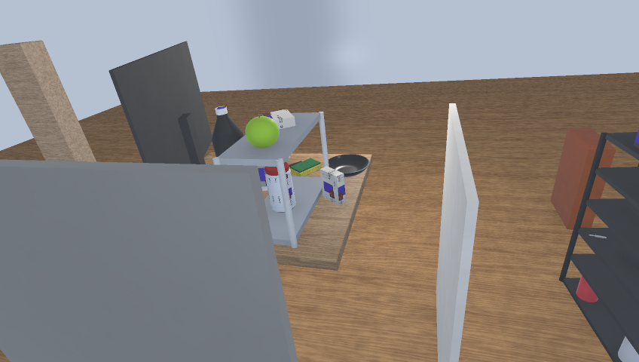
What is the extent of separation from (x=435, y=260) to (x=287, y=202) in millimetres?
1199

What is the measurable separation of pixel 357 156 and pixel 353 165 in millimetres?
37

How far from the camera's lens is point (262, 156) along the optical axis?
783mm

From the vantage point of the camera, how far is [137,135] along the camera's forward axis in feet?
2.40

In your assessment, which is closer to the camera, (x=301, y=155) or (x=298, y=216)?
(x=298, y=216)

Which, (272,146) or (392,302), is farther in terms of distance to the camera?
(392,302)

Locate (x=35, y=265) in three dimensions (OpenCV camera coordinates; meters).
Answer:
(-0.461, 0.138, 0.561)

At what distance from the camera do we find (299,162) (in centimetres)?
130.1

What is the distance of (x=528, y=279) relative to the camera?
1.57 meters

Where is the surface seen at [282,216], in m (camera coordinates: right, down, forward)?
(-0.102, 0.098, 0.963)

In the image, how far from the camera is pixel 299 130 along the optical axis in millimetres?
912

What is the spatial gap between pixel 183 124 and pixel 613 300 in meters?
1.59

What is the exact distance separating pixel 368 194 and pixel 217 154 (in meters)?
1.56

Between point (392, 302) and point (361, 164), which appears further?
point (392, 302)

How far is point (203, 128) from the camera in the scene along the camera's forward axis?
124.2 centimetres

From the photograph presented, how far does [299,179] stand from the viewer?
3.768ft

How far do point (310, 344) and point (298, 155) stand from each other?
29.83 inches

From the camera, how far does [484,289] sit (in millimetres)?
1539

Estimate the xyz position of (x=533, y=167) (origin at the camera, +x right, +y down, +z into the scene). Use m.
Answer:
(1.535, -0.100, 2.473)

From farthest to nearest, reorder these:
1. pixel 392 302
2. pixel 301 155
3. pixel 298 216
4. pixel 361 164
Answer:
pixel 392 302 → pixel 301 155 → pixel 361 164 → pixel 298 216

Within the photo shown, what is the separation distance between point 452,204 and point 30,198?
87.2 centimetres

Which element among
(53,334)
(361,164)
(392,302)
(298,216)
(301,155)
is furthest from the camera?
(392,302)

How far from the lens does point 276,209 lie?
0.97 metres
